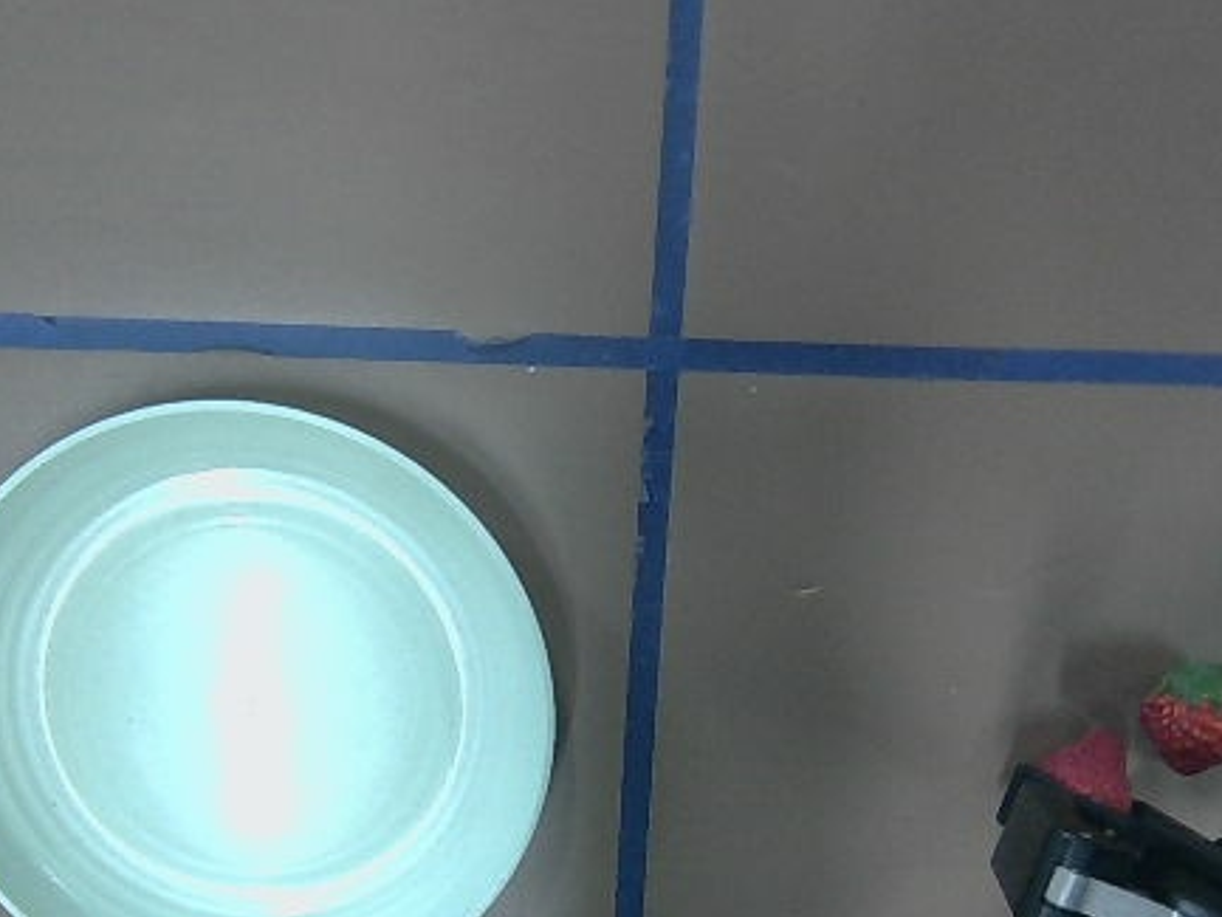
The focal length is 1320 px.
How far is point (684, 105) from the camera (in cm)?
38.7
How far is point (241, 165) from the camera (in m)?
0.39
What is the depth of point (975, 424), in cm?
40.9
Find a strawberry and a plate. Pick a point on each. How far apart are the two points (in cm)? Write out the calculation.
Strawberry: at (1200, 712), depth ≈ 40.5 cm
Plate: at (235, 675), depth ≈ 42.3 cm
Gap across the image ≈ 30.1 cm
Depth gap = 42.3 - 40.5 = 1.8 cm
Distance = sqrt(gap across the image^2 + depth gap^2) = sqrt(30.1^2 + 1.8^2) = 30.2 cm
